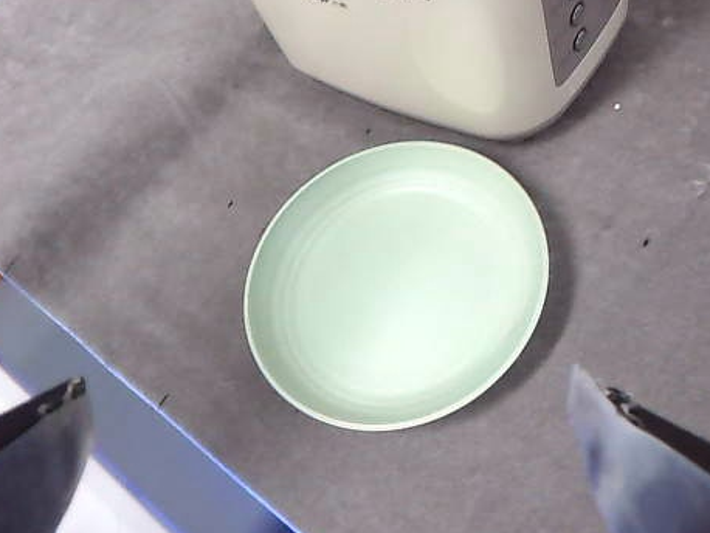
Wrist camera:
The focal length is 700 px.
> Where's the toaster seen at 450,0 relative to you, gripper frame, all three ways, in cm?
5.9 right, 6.8 up, 27.0 forward
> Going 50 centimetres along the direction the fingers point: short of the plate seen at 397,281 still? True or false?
false
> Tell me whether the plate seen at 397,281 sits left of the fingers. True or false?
false
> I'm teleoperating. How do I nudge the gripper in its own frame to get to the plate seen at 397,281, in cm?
4.0 right, 10.3 down, 30.4 forward
